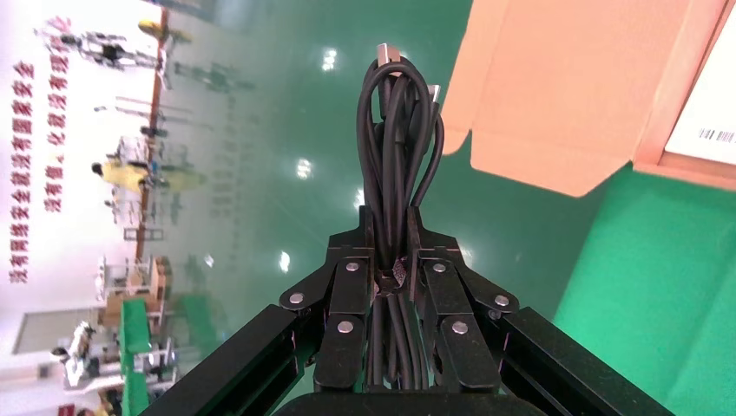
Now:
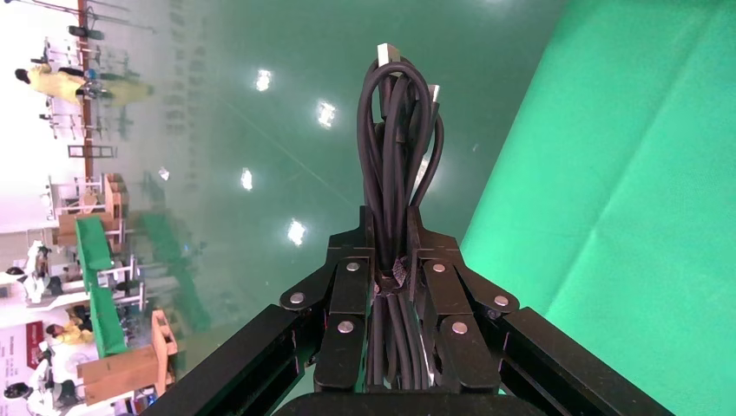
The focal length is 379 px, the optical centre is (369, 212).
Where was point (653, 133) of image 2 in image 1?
[712, 321]
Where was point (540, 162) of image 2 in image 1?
[596, 329]
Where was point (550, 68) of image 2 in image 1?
[599, 244]
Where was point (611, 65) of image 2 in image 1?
[658, 250]
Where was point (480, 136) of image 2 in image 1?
[533, 294]
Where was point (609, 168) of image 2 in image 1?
[669, 347]
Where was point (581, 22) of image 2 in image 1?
[625, 208]
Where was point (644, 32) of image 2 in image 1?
[687, 227]
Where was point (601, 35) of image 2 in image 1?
[646, 223]
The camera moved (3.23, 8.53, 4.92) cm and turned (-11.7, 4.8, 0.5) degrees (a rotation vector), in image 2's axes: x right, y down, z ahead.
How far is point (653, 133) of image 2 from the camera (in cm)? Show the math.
In image 1: (712, 321)
Lens distortion: small
Corrected for the turn = (712, 321) rotated by (11.7, -4.8, -0.5) degrees = (649, 234)
Parallax in y = 234 - 133 = 101 px
Pixels from centre = 234 - 212 = 22 px
Depth = (focal length * move down - pixels from centre * move ahead) / parallax = (379 * 8.53 - 22 * 4.92) / 101 = (3232.87 - 108.24) / 101 = 3124.63 / 101 = 30.9 cm
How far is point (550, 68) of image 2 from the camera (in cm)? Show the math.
In image 1: (599, 244)
Lens distortion: small
Corrected for the turn = (599, 244) rotated by (11.7, -4.8, -0.5) degrees = (558, 165)
Parallax in y = 165 - 68 = 97 px
Pixels from centre = 165 - 212 = -47 px
Depth = (focal length * move down - pixels from centre * move ahead) / parallax = (379 * 8.53 - (-47) * 4.92) / 97 = (3232.87 - (-231.24)) / 97 = 3464.11 / 97 = 35.7 cm
